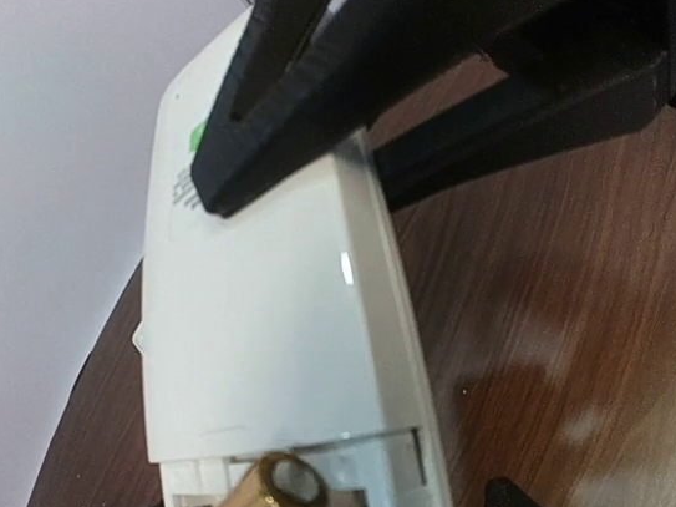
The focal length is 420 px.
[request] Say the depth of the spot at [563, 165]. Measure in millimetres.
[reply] 275 mm
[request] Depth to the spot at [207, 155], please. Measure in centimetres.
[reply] 6.8 cm
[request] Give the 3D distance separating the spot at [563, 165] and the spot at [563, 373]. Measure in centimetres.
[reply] 15.5 cm
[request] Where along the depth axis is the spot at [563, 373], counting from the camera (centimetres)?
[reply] 20.5 cm
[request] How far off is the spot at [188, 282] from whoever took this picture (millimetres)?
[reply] 72 mm
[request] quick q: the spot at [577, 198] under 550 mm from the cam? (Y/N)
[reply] Y
